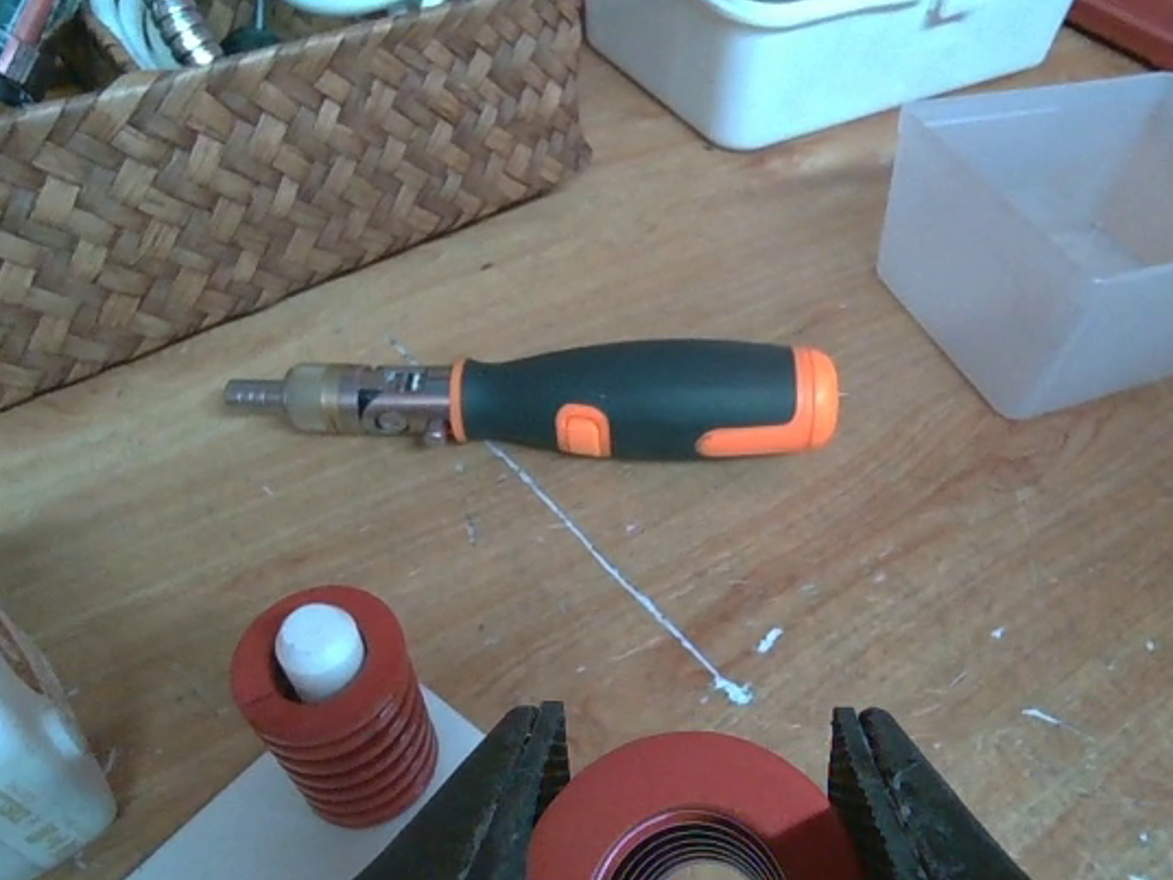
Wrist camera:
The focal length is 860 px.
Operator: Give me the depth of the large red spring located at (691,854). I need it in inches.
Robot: 3.3
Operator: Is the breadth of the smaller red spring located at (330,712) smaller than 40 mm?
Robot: yes
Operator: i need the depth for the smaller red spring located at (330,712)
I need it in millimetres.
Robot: 147
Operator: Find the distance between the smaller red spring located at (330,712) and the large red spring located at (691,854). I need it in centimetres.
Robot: 9.0
